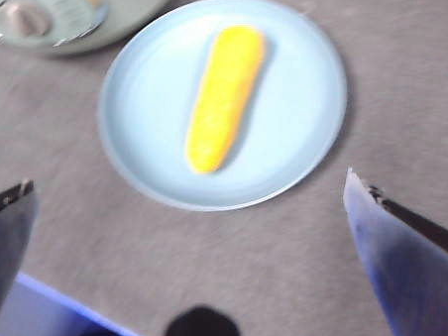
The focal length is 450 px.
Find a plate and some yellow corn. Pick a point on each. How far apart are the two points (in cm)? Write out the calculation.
Plate: at (296, 107), depth ≈ 36.0 cm
Yellow corn: at (237, 53), depth ≈ 35.7 cm
Offset across the image ≈ 6.5 cm
Depth offset = 36.0 − 35.7 = 0.3 cm
Distance = √(offset across the image² + depth offset²) = √(6.5² + 0.3²) = 6.5 cm
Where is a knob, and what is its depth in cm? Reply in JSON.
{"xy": [23, 18], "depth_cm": 36.9}
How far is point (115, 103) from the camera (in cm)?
38.7
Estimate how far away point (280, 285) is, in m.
0.302
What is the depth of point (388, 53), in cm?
37.0
